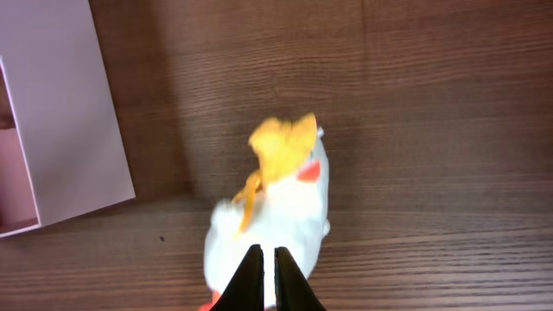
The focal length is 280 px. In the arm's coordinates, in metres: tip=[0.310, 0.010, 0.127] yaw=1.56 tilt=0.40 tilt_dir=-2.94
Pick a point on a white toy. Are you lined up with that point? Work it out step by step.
White toy: at (273, 217)
Spot straight below the gripper: (284, 210)
Error right in the image ≈ -0.006 m
Error up in the image ≈ -0.003 m
Image right, in the arm's axes = (cos(yaw), sin(yaw)) = (cos(1.56), sin(1.56)) = (0.011, 1.000)
Image up, in the arm's axes = (-sin(yaw), cos(yaw)) = (-1.000, 0.011)
Move = error right × image right + error up × image up = -0.006 × (0.011, 1.000) + (-0.003) × (-1.000, 0.011) = (0.003, -0.006) m
New position = tip + move = (0.310, 0.010) + (0.003, -0.006) = (0.313, 0.004) m
Length of the move = √(0.003² + (-0.006)²) = 0.007 m
Lined up (within 0.02 m)? 0.007 < 0.02, so yes
